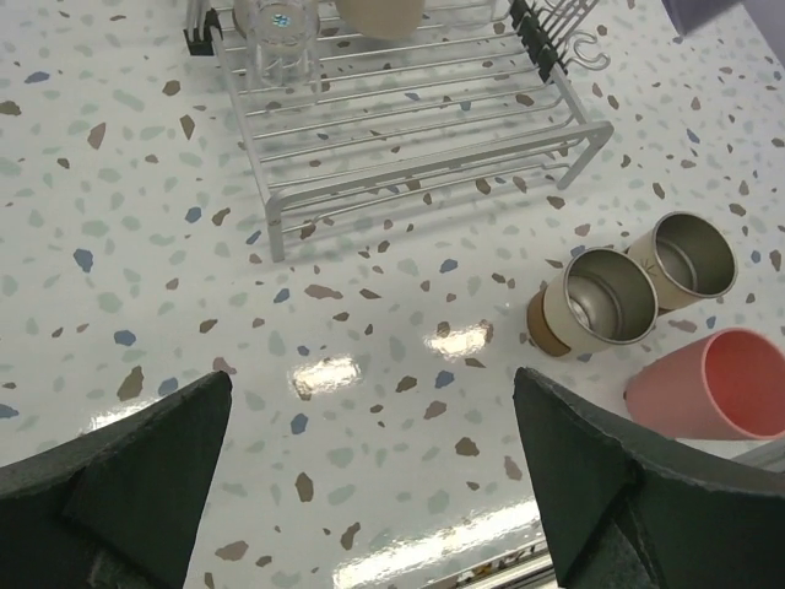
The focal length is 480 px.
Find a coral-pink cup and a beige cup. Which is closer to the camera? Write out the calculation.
Coral-pink cup: pixel (707, 389), depth ~ 31.7 cm
Beige cup: pixel (380, 19), depth ~ 43.3 cm
Depths: 31.7 < 43.3
Closer to the camera: coral-pink cup
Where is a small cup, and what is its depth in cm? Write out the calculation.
Pixel: (685, 254)
Opposite edges: (662, 219), (706, 298)
Size in pixels = sqrt((706 - 662)**2 + (298 - 219)**2) = 90 px
Real size ~ 7.7 cm
Depth = focal length * real size / size in pixels = 480 * 7.7 / 90 = 41.1 cm
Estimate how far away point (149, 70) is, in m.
0.441
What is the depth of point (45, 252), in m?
0.367
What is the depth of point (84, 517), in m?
0.076
